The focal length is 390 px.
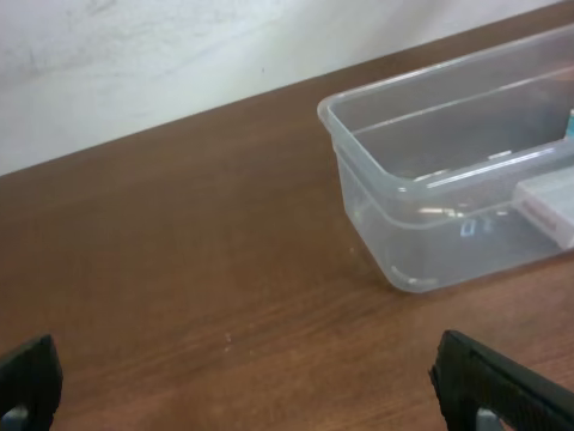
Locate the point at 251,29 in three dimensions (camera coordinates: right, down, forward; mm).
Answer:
(-51, -261, 542)

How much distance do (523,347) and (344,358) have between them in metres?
0.099

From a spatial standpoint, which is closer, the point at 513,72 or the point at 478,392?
the point at 478,392

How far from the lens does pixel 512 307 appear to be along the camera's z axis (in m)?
0.252

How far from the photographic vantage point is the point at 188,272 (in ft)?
1.053

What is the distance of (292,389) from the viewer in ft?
0.757

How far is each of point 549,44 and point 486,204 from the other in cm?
18.5

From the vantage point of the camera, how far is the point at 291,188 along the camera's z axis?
0.390 meters

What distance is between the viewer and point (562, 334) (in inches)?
9.22

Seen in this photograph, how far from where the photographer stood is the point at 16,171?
0.546 metres

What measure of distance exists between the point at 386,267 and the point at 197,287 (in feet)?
0.475

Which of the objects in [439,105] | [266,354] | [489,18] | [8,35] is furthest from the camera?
[489,18]

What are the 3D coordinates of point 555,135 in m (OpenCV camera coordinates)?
(0.237, -0.071, 0.366)

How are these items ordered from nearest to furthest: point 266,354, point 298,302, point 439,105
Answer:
point 266,354
point 298,302
point 439,105

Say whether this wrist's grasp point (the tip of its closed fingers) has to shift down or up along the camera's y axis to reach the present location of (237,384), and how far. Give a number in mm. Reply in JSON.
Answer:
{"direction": "down", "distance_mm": 71}

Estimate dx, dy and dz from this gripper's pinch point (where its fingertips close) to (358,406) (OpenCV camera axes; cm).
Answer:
(4.9, 7.2, 12.4)

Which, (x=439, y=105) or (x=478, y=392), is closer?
(x=478, y=392)

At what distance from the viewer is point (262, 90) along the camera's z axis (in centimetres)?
59.6

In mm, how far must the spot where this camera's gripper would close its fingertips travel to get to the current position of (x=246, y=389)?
158

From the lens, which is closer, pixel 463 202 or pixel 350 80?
pixel 463 202

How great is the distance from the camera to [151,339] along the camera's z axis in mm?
274

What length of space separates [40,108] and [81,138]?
2.64 inches

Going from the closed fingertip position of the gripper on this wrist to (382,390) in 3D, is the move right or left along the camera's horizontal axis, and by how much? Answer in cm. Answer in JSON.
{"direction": "right", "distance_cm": 6.3}

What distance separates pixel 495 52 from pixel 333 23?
0.317m

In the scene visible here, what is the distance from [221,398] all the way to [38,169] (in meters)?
0.481

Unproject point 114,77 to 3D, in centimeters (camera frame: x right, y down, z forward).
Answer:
(-24.2, -19.3, 52.2)

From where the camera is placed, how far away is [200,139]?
1.680 ft
